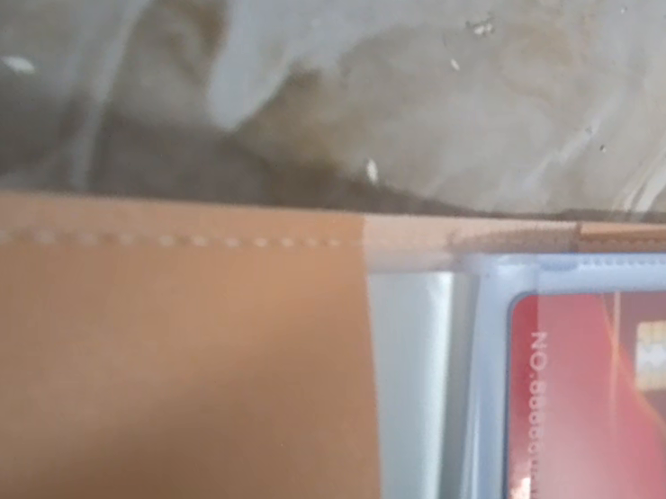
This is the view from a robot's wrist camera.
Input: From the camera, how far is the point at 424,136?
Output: around 87 mm
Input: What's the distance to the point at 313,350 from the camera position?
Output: around 75 mm
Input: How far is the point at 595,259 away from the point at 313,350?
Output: around 42 mm
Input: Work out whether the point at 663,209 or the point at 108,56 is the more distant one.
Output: the point at 663,209
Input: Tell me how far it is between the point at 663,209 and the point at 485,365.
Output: around 48 mm
